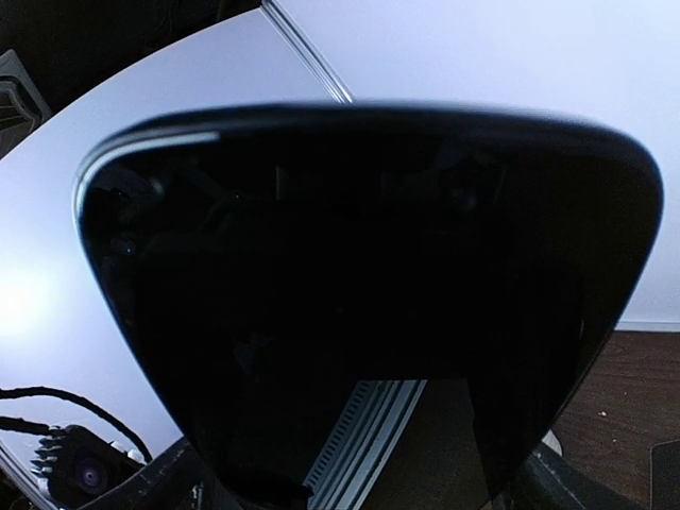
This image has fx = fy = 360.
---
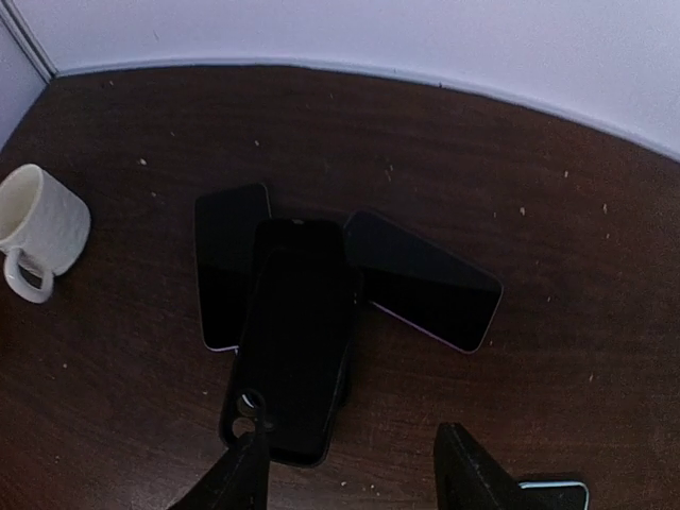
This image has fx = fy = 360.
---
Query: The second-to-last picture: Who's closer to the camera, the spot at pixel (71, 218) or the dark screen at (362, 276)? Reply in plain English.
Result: The dark screen at (362, 276) is the nearer one.
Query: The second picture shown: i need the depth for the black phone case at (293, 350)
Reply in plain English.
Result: It's roughly 24cm from the lens.
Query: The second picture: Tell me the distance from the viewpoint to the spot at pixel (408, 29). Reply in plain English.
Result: I'd say 36cm.
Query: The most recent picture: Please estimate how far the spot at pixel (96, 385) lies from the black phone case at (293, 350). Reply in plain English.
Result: 20cm or so.
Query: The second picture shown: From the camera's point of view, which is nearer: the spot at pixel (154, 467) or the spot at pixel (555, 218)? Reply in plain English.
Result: Looks like the spot at pixel (154, 467).
